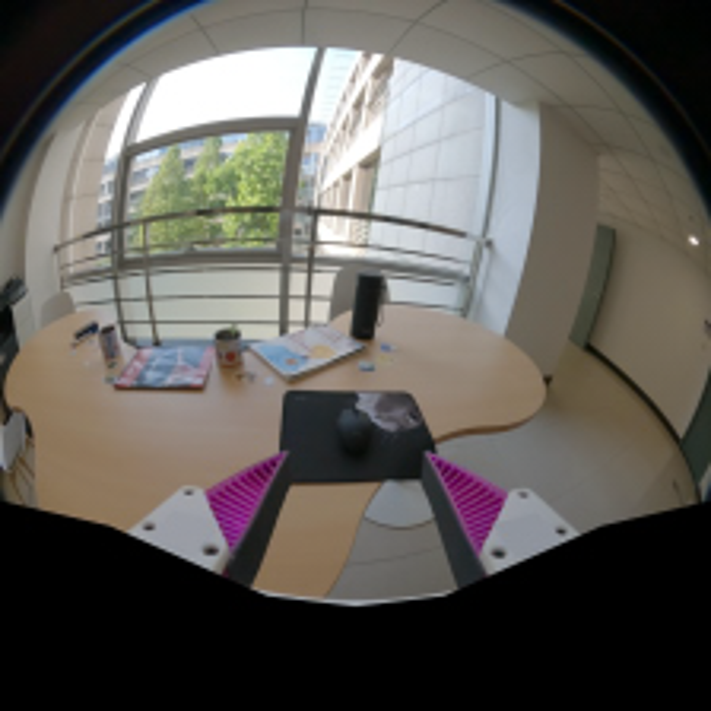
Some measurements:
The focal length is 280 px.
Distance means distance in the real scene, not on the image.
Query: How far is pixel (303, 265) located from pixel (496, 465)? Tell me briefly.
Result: The Euclidean distance from pixel (303, 265) to pixel (496, 465) measures 6.1 ft.
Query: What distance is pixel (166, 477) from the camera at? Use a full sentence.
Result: From the look of it, pixel (166, 477) is 1.1 ft from the camera.
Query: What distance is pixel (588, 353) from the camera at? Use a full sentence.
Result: The distance from the camera to pixel (588, 353) comes out to 11.2 ft.
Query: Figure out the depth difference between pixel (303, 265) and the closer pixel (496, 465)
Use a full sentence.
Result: The distance from the camera to pixel (303, 265) exceeds that to pixel (496, 465) by 1.4 ft.
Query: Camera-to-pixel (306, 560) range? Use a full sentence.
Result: In this image, the depth of pixel (306, 560) is roughly 1.0 ft.
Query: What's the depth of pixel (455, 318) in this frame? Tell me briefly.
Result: The depth of pixel (455, 318) is 4.0 ft.
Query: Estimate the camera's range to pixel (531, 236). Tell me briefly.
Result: Looking through the camera, pixel (531, 236) is about 5.0 ft away.
